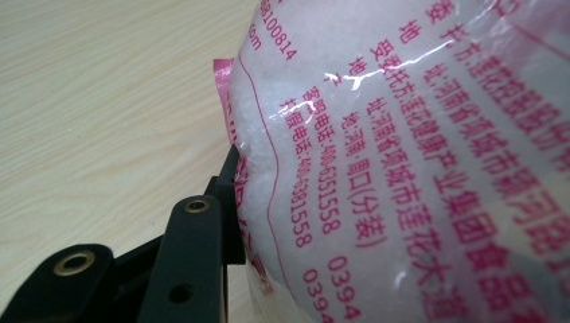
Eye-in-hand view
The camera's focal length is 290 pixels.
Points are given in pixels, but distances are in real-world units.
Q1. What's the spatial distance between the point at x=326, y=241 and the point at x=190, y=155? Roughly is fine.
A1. The Euclidean distance from the point at x=326, y=241 to the point at x=190, y=155 measures 142mm.

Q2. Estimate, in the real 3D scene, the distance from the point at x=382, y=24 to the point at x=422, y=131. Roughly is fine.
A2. As the crow flies, the point at x=382, y=24 to the point at x=422, y=131 is 38mm.

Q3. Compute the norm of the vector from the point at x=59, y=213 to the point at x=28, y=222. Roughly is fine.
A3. Taking depth into account, the point at x=59, y=213 and the point at x=28, y=222 are 17mm apart.

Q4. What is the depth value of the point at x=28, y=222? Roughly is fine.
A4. From where the picture was taken, the point at x=28, y=222 is about 167mm away.

